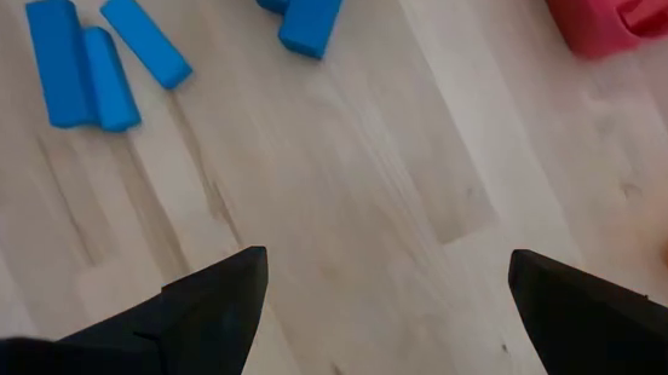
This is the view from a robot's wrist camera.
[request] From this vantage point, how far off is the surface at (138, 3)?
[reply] Estimated at 317mm.
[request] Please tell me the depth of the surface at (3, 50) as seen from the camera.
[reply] Somewhere near 330mm.
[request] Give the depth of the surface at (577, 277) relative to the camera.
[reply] The depth is 82mm.
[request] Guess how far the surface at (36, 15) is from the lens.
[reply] Somewhere near 296mm.
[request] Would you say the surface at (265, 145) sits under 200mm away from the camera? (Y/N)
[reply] N
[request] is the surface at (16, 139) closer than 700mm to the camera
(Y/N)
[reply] Y
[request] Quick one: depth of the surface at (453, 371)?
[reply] I'd estimate 296mm.
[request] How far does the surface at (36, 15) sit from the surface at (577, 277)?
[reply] It comes to 372mm.
